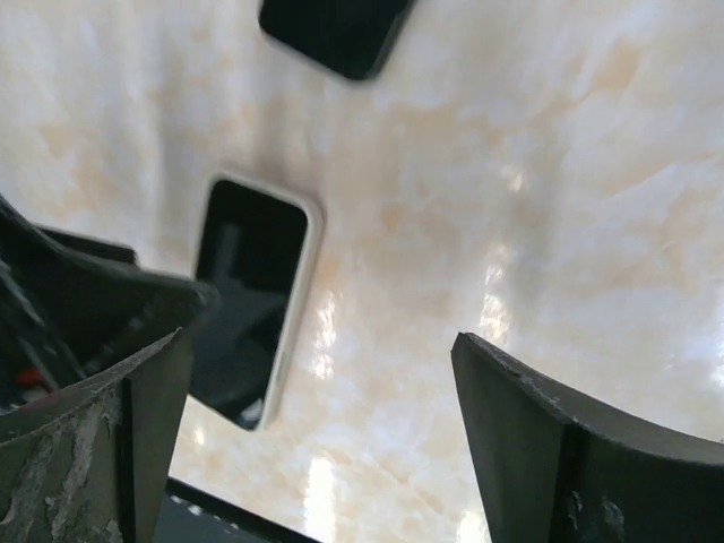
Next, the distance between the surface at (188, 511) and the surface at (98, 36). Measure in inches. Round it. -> 13 inches
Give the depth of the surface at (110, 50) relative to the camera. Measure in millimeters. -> 305 millimeters
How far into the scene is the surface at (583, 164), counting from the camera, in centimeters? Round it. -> 21 centimeters
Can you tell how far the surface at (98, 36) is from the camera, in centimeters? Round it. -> 31 centimeters
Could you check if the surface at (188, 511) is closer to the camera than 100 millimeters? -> no
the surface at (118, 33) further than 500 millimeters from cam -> no
